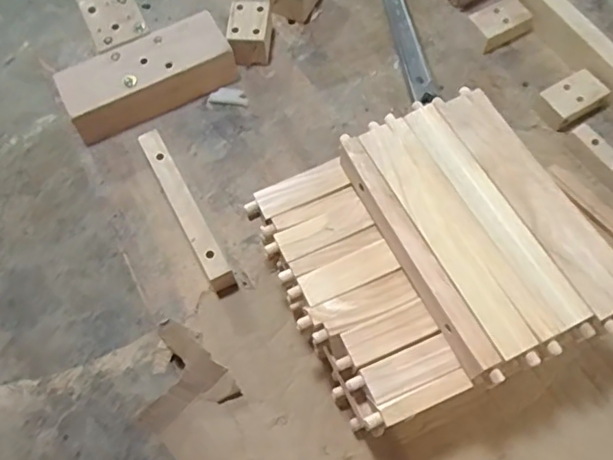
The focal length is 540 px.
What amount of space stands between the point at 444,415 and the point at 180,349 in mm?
290

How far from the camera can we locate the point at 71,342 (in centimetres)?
145.1

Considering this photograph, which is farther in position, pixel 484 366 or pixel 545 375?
pixel 545 375

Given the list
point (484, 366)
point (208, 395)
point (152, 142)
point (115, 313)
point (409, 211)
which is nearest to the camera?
point (484, 366)

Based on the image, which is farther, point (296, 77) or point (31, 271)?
point (31, 271)

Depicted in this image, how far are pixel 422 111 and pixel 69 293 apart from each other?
1250 millimetres

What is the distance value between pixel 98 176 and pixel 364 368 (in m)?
0.446

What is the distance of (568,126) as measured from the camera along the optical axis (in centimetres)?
71.7

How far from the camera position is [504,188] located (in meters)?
0.517

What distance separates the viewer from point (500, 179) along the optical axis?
0.521 meters

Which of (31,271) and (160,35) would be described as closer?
(160,35)

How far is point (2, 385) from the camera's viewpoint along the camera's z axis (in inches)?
54.39

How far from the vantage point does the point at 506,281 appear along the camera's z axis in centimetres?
47.9

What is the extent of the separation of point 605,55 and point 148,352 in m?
1.199

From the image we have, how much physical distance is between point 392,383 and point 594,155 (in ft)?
1.334

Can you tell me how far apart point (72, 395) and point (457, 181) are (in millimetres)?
1222

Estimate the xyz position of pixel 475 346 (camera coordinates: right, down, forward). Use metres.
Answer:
(0.140, 0.097, 0.458)

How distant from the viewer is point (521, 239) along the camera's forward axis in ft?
1.631

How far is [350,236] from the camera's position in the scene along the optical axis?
547 mm

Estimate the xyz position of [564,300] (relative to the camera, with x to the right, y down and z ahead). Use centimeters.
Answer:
(21.9, 6.0, 47.2)

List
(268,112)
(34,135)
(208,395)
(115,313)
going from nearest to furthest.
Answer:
(208,395), (268,112), (115,313), (34,135)

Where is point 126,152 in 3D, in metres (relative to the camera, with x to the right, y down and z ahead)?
(-0.247, -0.106, 0.738)

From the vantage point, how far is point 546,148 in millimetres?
714
